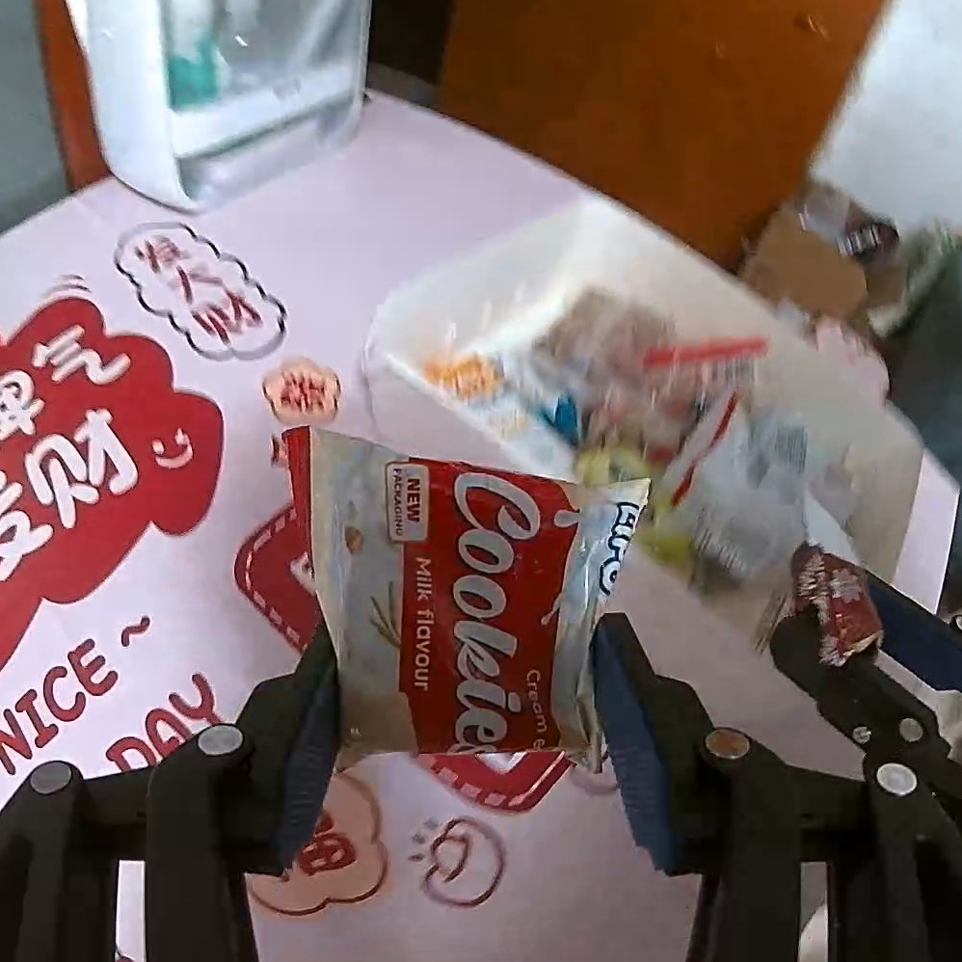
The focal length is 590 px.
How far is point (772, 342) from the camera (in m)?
0.377
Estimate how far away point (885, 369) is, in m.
1.270
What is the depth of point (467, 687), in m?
0.107
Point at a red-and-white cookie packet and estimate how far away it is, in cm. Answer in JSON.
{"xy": [461, 585], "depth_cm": 10.8}
